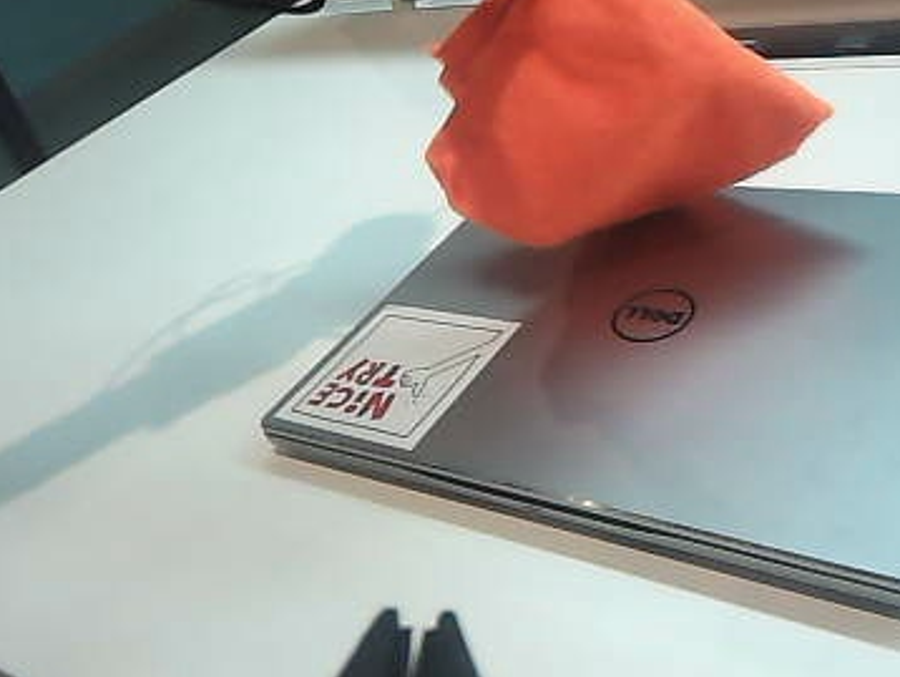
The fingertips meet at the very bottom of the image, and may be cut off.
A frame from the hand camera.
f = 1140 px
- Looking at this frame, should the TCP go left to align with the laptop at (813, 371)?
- No.
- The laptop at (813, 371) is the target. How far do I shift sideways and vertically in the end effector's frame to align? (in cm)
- Right: 11.9 cm, down: 21.5 cm.
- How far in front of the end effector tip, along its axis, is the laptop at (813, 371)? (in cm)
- 30.3 cm.
